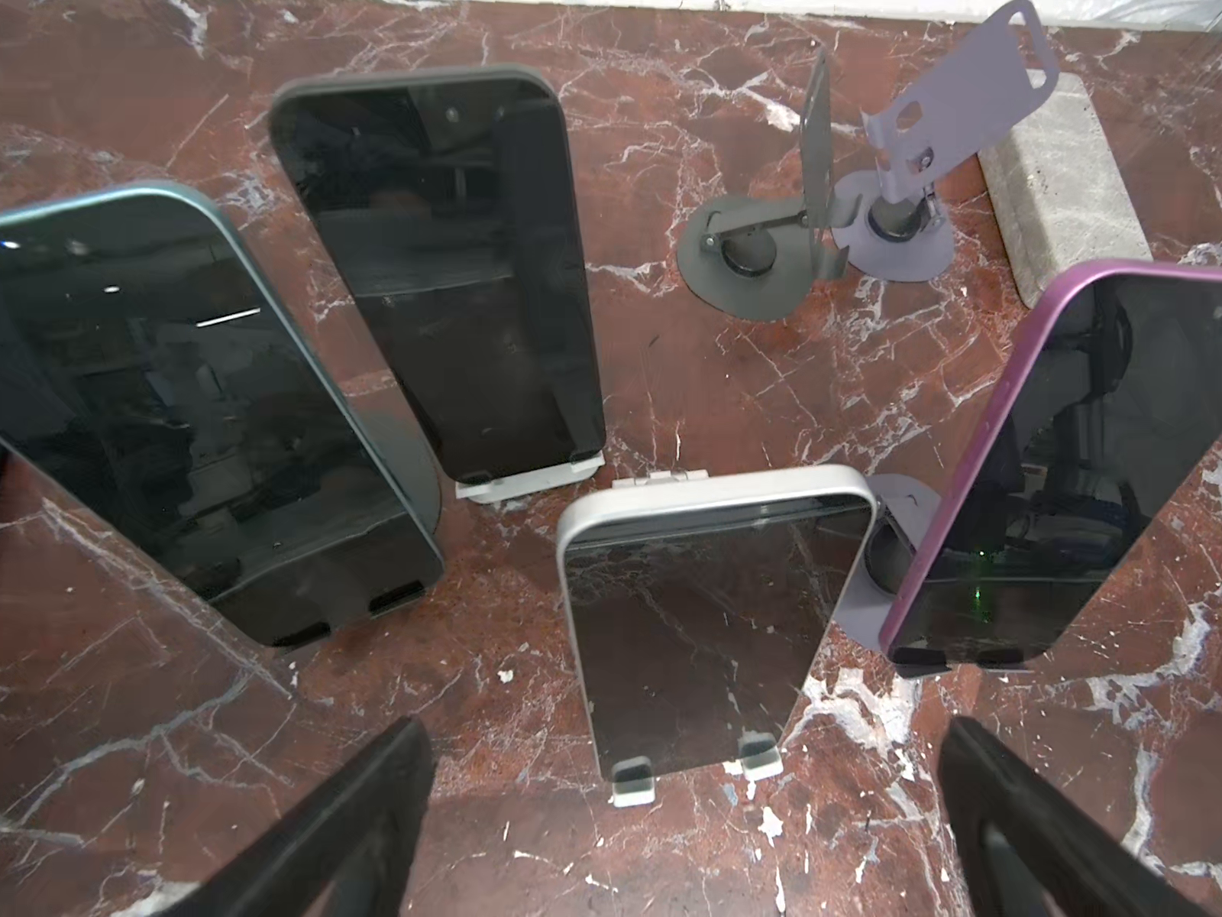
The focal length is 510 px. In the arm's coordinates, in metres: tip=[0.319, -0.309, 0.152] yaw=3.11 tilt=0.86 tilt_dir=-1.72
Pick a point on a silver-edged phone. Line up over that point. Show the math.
Silver-edged phone: pixel (708, 619)
Where the gripper would land: (652, 718)
Error right in the image: about 0.009 m
Error up in the image: about 0.023 m
Image right, in the arm's axes = (cos(yaw), sin(yaw)) = (cos(3.11), sin(3.11)) = (-1.000, 0.032)
Image up, in the arm's axes = (-sin(yaw), cos(yaw)) = (-0.032, -1.000)
Move = error right * image right + error up * image up = 0.009 * (-1.000, 0.032) + 0.023 * (-0.032, -1.000) = (-0.010, -0.023) m
New position = tip + move = (0.319, -0.309) + (-0.010, -0.023) = (0.309, -0.332) m
Length of the move = sqrt((-0.010)^2 + (-0.023)^2) = 0.025 m
Lined up before the move (within 0.02 m)? 0.025 >= 0.02, so no
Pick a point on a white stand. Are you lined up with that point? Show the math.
White stand: pixel (635, 782)
Where the gripper would land: (652, 718)
Error right in the image: about -0.002 m
Error up in the image: about -0.024 m
Image right, in the arm's axes = (cos(yaw), sin(yaw)) = (cos(3.11), sin(3.11)) = (-1.000, 0.032)
Image up, in the arm's axes = (-sin(yaw), cos(yaw)) = (-0.032, -1.000)
Move = error right * image right + error up * image up = -0.002 * (-1.000, 0.032) + (-0.024) * (-0.032, -1.000) = (0.003, 0.024) m
New position = tip + move = (0.319, -0.309) + (0.003, 0.024) = (0.322, -0.285) m
Length of the move = sqrt(0.003^2 + 0.024^2) = 0.024 m
Lined up (within 0.02 m)? 0.024 >= 0.02, so no
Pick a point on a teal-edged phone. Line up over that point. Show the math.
Teal-edged phone: pixel (177, 413)
Where the gripper would land: (652, 718)
Error right in the image: about -0.134 m
Error up in the image: about 0.073 m
Image right, in the arm's axes = (cos(yaw), sin(yaw)) = (cos(3.11), sin(3.11)) = (-1.000, 0.032)
Image up, in the arm's axes = (-sin(yaw), cos(yaw)) = (-0.032, -1.000)
Move = error right * image right + error up * image up = -0.134 * (-1.000, 0.032) + 0.073 * (-0.032, -1.000) = (0.132, -0.077) m
New position = tip + move = (0.319, -0.309) + (0.132, -0.077) = (0.451, -0.386) m
Length of the move = sqrt(0.132^2 + (-0.077)^2) = 0.153 m
Lined up before the move (within 0.02 m)? 0.153 >= 0.02, so no
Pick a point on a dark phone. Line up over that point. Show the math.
Dark phone: pixel (445, 269)
Where the gripper would land: (652, 718)
Error right in the image: about -0.070 m
Error up in the image: about 0.119 m
Image right, in the arm's axes = (cos(yaw), sin(yaw)) = (cos(3.11), sin(3.11)) = (-1.000, 0.032)
Image up, in the arm's axes = (-sin(yaw), cos(yaw)) = (-0.032, -1.000)
Move = error right * image right + error up * image up = -0.070 * (-1.000, 0.032) + 0.119 * (-0.032, -1.000) = (0.066, -0.121) m
New position = tip + move = (0.319, -0.309) + (0.066, -0.121) = (0.385, -0.430) m
Length of the move = sqrt(0.066^2 + (-0.121)^2) = 0.138 m
Lined up before the move (within 0.02 m)? 0.138 >= 0.02, so no
